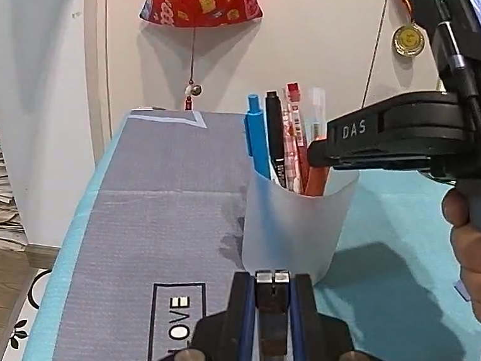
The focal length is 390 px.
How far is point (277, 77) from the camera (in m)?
0.725
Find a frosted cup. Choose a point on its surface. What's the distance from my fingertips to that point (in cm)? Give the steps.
Where the fingertips would meet: at (276, 288), depth ≈ 13.1 cm
Frosted cup: at (291, 232), depth ≈ 25.3 cm
Forward = object depth − fingertip depth = 25.3 − 13.1 = 12.2 cm
Right of the fingertips ≈ 0.9 cm
Down from the fingertips ≈ -0.5 cm
Straight-line distance = √(forward² + right² + down²) = √(12.2² + 0.9² + (-0.5)²) = 12.2 cm
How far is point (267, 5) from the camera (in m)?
0.643
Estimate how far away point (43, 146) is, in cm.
68.9
